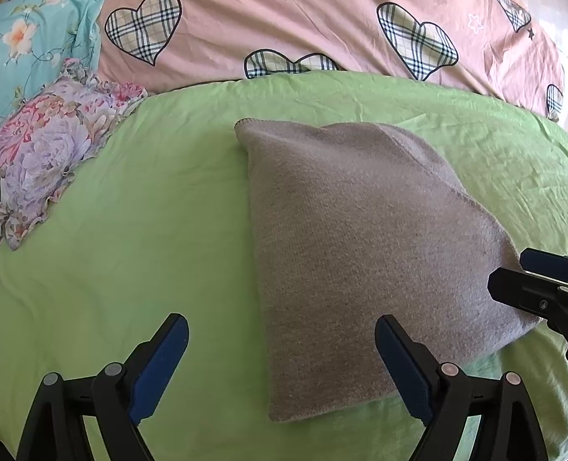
[request] the depth at the spot at pixel (129, 303)?
[reply] About 18.6 cm.
[request] Let me know the depth of the spot at pixel (189, 228).
[reply] About 24.6 cm.
[request] The spot at pixel (75, 354) and the spot at pixel (244, 131): which of them is farther from the lens?
[reply] The spot at pixel (244, 131).
[request] Say the depth of the spot at pixel (404, 298).
[reply] About 13.9 cm.
